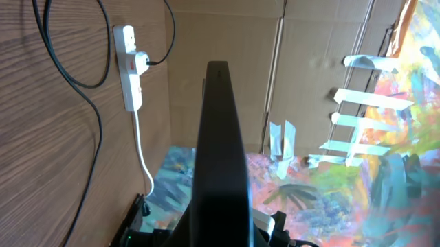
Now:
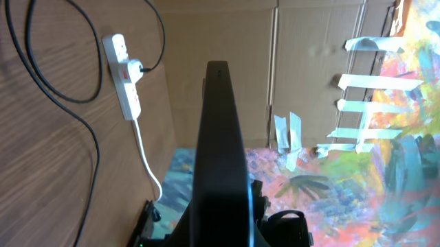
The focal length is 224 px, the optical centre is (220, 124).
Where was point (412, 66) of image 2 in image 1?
[405, 87]
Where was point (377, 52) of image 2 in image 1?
[373, 70]
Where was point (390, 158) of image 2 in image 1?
[377, 174]
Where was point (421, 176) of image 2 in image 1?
[405, 194]
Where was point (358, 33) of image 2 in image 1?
[357, 51]
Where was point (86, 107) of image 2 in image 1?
[91, 92]
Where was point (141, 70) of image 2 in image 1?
[147, 63]
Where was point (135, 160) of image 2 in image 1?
[131, 152]
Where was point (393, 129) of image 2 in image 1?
[382, 146]
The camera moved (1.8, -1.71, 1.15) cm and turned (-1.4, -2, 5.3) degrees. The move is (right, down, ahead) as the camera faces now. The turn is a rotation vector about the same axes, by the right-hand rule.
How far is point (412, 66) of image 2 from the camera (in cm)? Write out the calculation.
Match in image 1: (405, 87)
Lens distortion: small
Without the rotation = (405, 87) rotated by (1.4, 2, -5.3) degrees = (415, 62)
Shift in y = 62 − 66 = -4 px, too small to triangulate
Depth by eye ≈ 87.9 cm
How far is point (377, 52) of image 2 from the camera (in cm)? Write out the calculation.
Match in image 1: (373, 70)
Lens distortion: small
Without the rotation = (373, 70) rotated by (1.4, 2, -5.3) degrees = (380, 48)
Shift in y = 48 − 52 = -4 px, too small to triangulate
Depth by eye ≈ 85.4 cm
